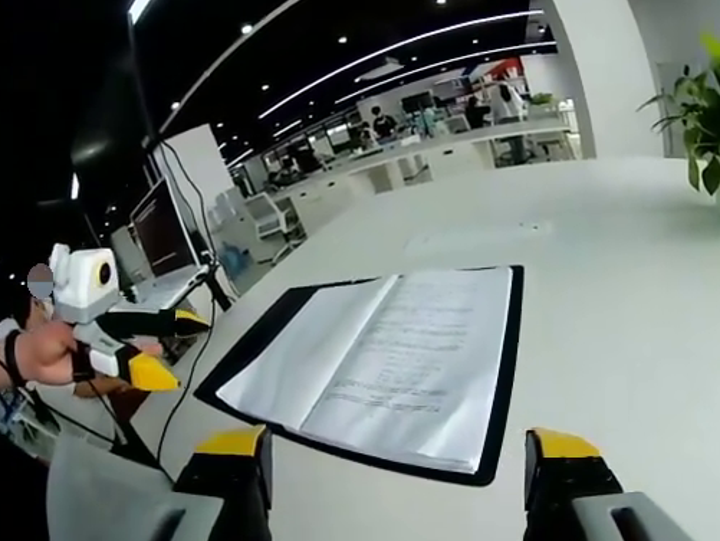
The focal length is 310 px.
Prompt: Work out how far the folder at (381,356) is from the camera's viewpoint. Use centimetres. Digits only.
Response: 33.5

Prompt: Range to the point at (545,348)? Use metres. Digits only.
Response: 0.255

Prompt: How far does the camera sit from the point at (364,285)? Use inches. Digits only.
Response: 20.8

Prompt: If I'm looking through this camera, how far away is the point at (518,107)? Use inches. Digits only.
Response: 140.7

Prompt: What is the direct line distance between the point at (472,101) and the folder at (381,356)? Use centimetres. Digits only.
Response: 521.7

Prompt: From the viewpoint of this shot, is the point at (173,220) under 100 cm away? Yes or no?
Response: yes

